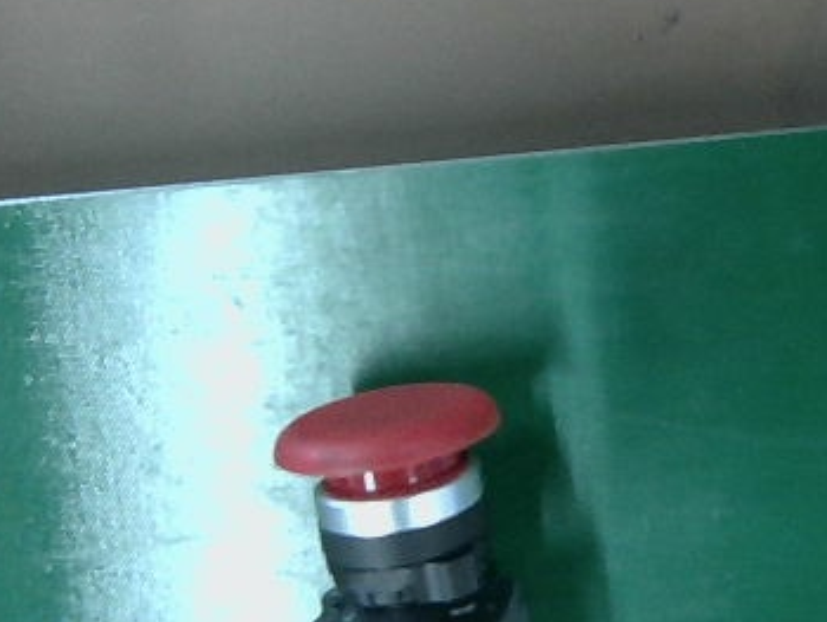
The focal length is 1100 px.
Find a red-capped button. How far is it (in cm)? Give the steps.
Position in the image: (400, 438)
Endpoints: (279, 464), (499, 420)
Size in the image = sqrt((499 - 279)^2 + (464 - 420)^2) = 224 px
Actual size: about 3.9 cm
Depth = focal length * actual size / size in the image = 1100 * 3.9 / 224 = 19.2 cm
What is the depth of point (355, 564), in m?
0.190
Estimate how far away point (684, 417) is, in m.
0.207
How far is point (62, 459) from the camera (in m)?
0.221
